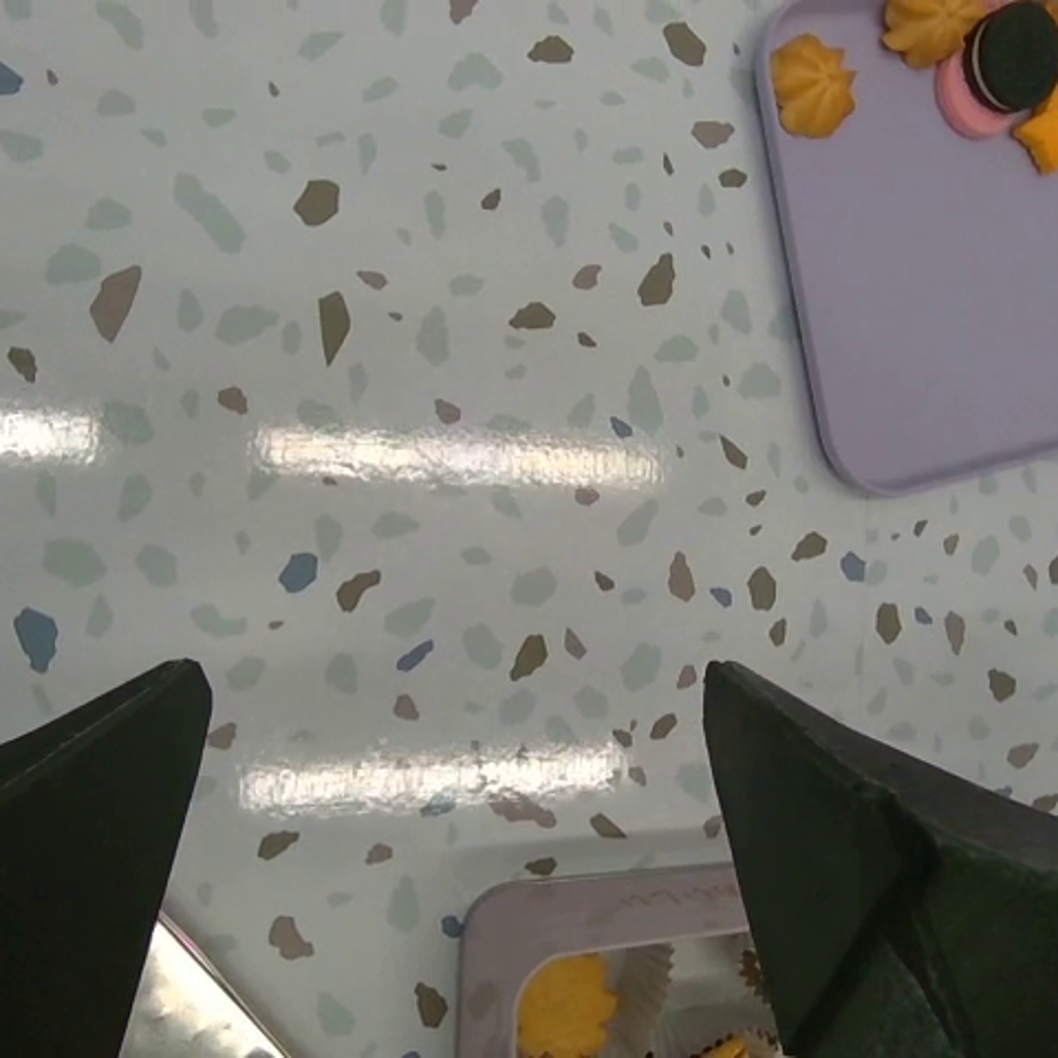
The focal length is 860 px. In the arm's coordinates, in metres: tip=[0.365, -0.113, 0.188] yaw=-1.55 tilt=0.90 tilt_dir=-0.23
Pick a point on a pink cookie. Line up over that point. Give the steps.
Pink cookie: at (966, 115)
Going straight down, the gripper lands at: (329, 609)
Error right in the picture ≈ 0.288 m
Error up in the picture ≈ 0.223 m
Picture right, in the arm's axes = (cos(yaw), sin(yaw)) = (cos(-1.55), sin(-1.55)) = (0.021, -1.000)
Picture up, in the arm's axes = (-sin(yaw), cos(yaw)) = (1.000, 0.021)
Move = error right × picture right + error up × picture up = 0.288 × (0.021, -1.000) + 0.223 × (1.000, 0.021) = (0.229, -0.283) m
Target = tip + move = (0.365, -0.113) + (0.229, -0.283) = (0.594, -0.396) m
Distance to move = √(0.229² + (-0.283)²) = 0.364 m
Lined up before the move (within 0.02 m)? 0.364 ≥ 0.02, so no
